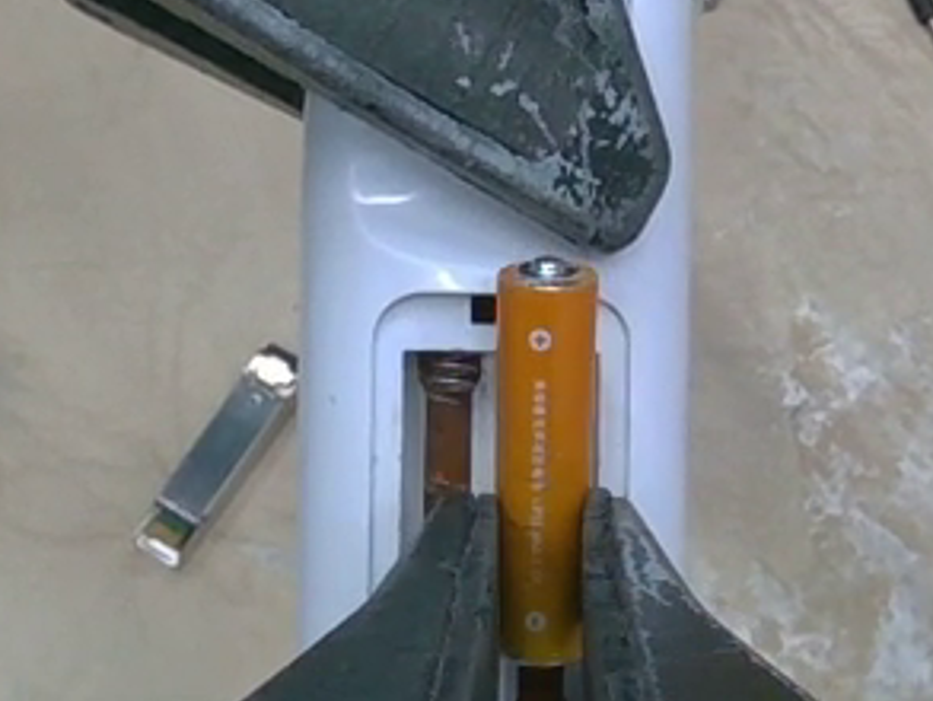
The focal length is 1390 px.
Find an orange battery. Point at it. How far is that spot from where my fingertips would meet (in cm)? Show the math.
Where the fingertips would meet: at (546, 531), depth ≈ 14.8 cm
Orange battery: at (552, 291), depth ≈ 13.5 cm
Forward = object depth - fingertip depth = 13.5 - 14.8 = -1.3 cm
Right of the fingertips ≈ 0.1 cm
Down from the fingertips ≈ -2.6 cm
Total distance = √(forward² + right² + down²) = √((-1.3)² + 0.1² + (-2.6)²) = 2.9 cm
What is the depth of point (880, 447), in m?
0.351
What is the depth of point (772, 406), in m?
0.356
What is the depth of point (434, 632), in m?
0.100
